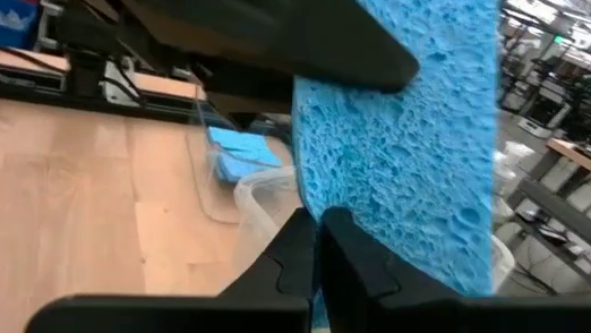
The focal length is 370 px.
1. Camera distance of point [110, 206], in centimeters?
41.5
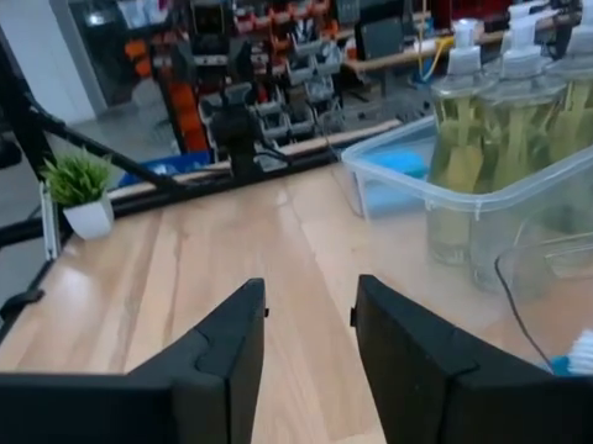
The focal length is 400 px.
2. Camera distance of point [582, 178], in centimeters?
35.0
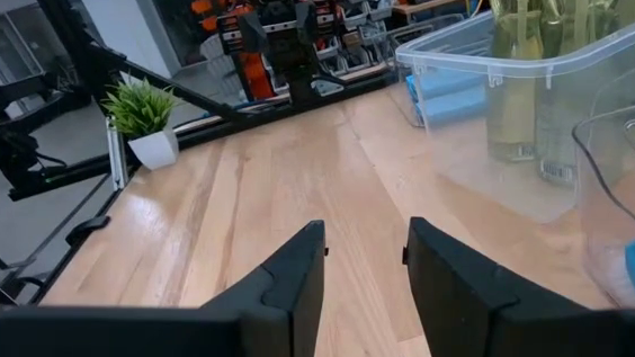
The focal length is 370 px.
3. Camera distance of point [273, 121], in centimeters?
68.5
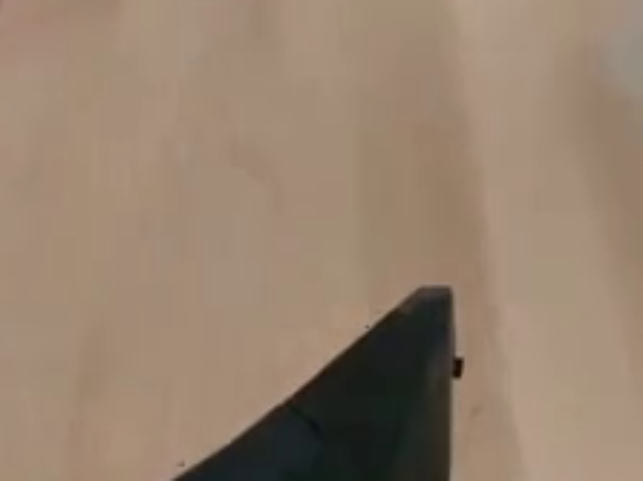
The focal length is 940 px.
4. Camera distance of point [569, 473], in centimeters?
30.2
